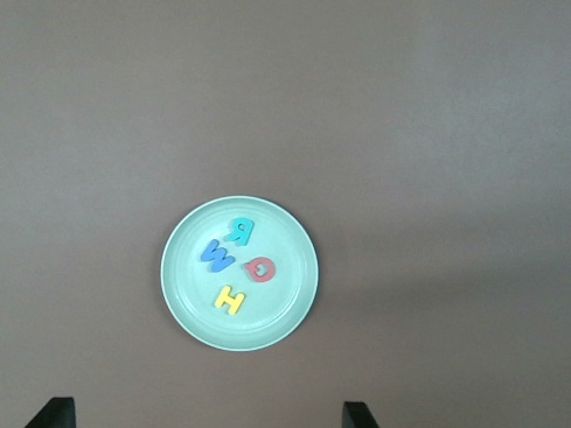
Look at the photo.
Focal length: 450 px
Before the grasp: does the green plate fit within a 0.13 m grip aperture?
no
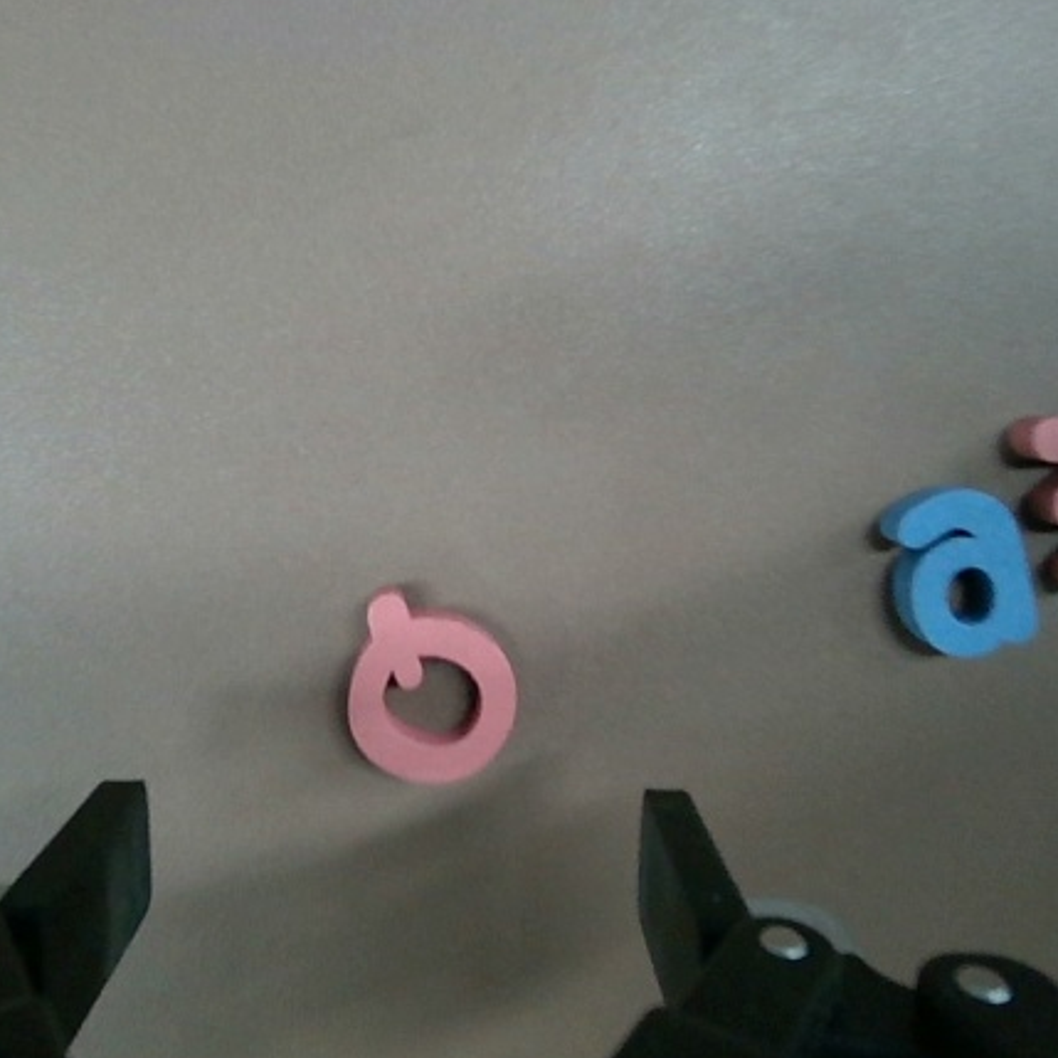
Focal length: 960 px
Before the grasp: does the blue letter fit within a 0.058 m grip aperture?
yes
